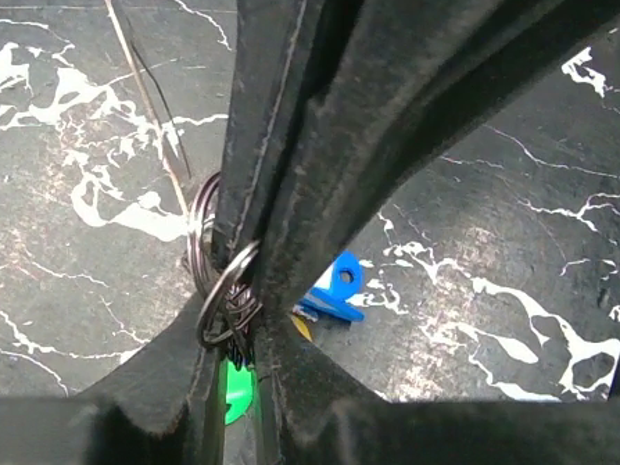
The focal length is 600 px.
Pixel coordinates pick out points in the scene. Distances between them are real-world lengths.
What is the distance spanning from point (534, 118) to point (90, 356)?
0.667 ft

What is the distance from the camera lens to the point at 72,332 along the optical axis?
0.707 feet

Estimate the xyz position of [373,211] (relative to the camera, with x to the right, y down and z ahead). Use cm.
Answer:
(1.0, -0.3, 9.5)

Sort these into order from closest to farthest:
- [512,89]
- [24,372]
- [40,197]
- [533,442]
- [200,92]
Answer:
[533,442] < [512,89] < [24,372] < [40,197] < [200,92]

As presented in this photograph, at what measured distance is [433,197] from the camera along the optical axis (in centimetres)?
24.6

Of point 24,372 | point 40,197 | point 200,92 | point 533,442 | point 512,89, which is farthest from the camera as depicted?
point 200,92

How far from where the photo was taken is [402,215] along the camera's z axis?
0.795 ft

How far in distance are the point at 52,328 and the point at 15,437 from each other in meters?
0.203

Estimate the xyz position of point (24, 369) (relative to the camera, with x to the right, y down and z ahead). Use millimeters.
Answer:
(-104, 50, 210)

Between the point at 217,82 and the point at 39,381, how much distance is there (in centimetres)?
13.9

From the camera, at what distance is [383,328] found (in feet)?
0.748

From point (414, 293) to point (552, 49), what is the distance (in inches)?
5.90

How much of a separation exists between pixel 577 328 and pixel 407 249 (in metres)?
0.069

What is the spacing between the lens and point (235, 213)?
84 millimetres

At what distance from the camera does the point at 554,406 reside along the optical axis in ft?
0.115

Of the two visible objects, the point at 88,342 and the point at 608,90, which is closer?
the point at 88,342

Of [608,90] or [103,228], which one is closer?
[103,228]

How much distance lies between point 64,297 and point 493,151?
181mm

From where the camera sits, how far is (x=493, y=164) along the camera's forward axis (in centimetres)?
25.3

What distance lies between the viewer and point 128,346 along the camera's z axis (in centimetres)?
21.6

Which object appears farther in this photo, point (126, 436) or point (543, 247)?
point (543, 247)

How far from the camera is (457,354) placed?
0.228 metres

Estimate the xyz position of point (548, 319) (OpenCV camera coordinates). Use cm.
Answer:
(8.9, 3.3, 23.6)
